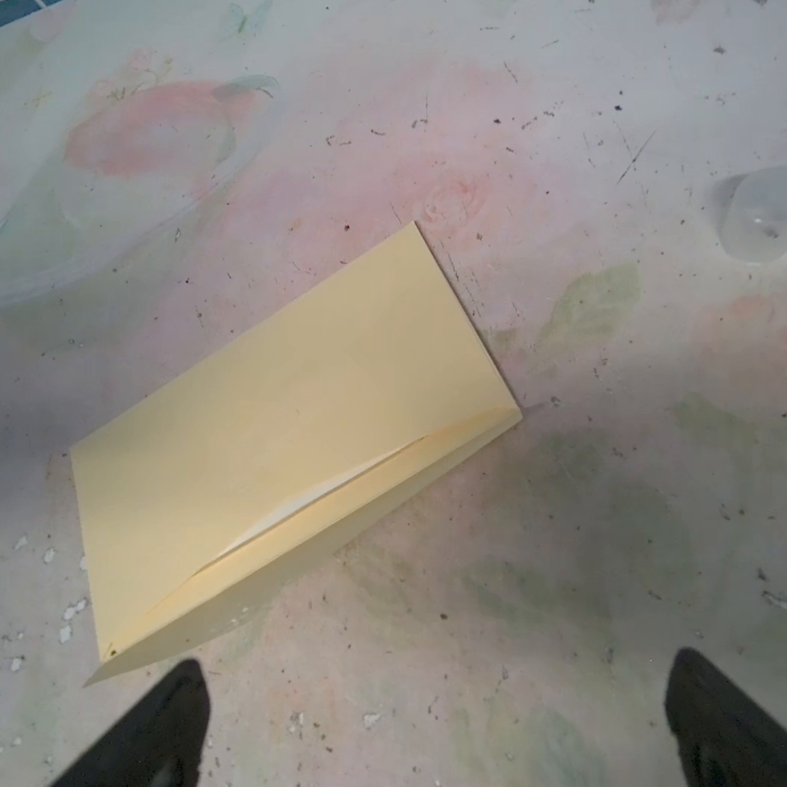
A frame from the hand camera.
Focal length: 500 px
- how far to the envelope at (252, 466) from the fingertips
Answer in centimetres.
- 17.2 cm
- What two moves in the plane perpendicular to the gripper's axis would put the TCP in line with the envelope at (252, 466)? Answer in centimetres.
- left 8.4 cm, then down 5.2 cm
